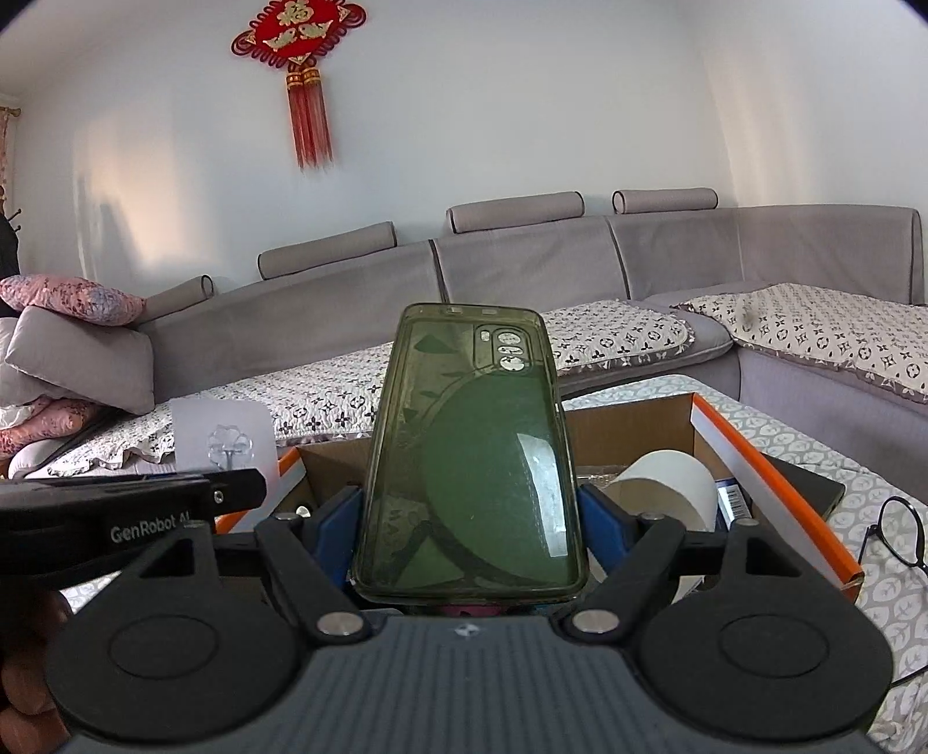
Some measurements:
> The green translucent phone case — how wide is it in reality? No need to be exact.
About 6 cm
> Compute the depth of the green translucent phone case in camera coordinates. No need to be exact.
About 12 cm
